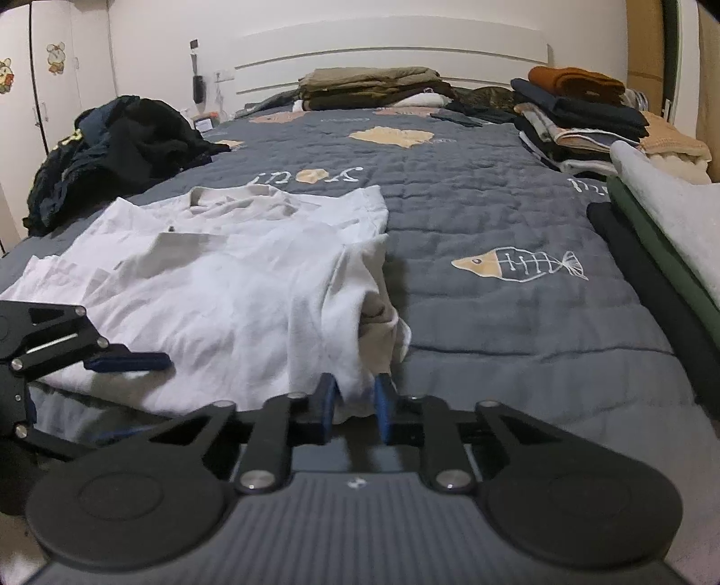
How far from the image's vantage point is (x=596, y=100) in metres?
0.481

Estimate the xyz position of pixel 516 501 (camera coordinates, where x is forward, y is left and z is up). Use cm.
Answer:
(4.7, -2.9, -3.5)

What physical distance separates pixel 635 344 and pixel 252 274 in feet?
1.005

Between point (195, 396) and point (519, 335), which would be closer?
point (195, 396)

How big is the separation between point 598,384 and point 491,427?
0.545 feet

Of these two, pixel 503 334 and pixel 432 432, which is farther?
pixel 503 334

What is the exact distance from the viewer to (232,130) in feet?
3.840

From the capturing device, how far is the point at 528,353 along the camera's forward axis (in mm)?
210

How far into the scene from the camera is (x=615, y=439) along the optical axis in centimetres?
14.4

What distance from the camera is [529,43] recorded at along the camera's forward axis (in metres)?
1.168

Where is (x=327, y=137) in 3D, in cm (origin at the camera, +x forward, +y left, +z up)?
(83.0, 7.6, 44.6)

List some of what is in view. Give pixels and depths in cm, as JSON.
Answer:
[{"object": "white T-shirt", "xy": [234, 279], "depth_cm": 23.5}, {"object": "grey quilted bedspread", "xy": [473, 207], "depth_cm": 40.5}, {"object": "fish motif", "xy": [518, 263], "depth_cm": 29.6}]

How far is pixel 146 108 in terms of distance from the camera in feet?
1.939

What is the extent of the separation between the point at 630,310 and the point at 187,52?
2.484 metres

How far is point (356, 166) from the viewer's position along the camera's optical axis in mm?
569

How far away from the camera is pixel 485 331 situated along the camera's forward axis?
9.10 inches

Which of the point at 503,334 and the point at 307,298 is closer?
the point at 307,298

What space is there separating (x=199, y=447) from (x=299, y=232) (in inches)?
7.91
